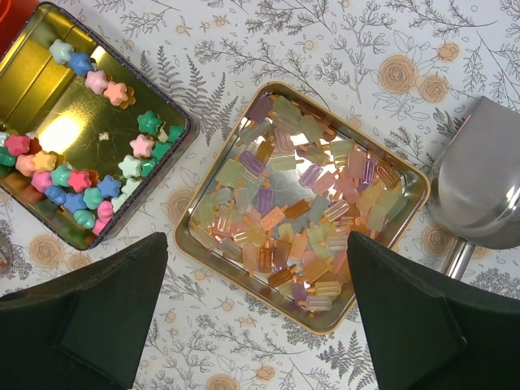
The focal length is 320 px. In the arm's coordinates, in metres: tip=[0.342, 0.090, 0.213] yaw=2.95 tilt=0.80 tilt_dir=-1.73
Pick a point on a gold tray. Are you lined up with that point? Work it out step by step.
Gold tray: pixel (289, 191)
Going straight down, the gripper lands at: (265, 202)
Error right in the image ≈ 0.025 m
Error up in the image ≈ 0.012 m
Image right, in the arm's axes = (cos(yaw), sin(yaw)) = (cos(2.95), sin(2.95)) = (-0.982, 0.190)
Image up, in the arm's axes = (-sin(yaw), cos(yaw)) = (-0.190, -0.982)
Move = error right × image right + error up × image up = 0.025 × (-0.982, 0.190) + 0.012 × (-0.190, -0.982) = (-0.027, -0.007) m
New position = tip + move = (0.342, 0.090) + (-0.027, -0.007) = (0.315, 0.083) m
Distance to move = √((-0.027)² + (-0.007)²) = 0.028 m
Lined up (within 0.02 m)? 0.028 ≥ 0.02, so no
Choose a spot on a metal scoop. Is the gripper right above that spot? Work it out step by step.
Metal scoop: pixel (475, 183)
Going straight down, the gripper lands at: (265, 202)
Error right in the image ≈ 0.221 m
Error up in the image ≈ 0.021 m
Image right, in the arm's axes = (cos(yaw), sin(yaw)) = (cos(2.95), sin(2.95)) = (-0.982, 0.190)
Image up, in the arm's axes = (-sin(yaw), cos(yaw)) = (-0.190, -0.982)
Move = error right × image right + error up × image up = 0.221 × (-0.982, 0.190) + 0.021 × (-0.190, -0.982) = (-0.221, 0.021) m
New position = tip + move = (0.342, 0.090) + (-0.221, 0.021) = (0.121, 0.111) m
Distance to move = √((-0.221)² + 0.021²) = 0.222 m
Lined up (within 0.02 m)? 0.222 ≥ 0.02, so no
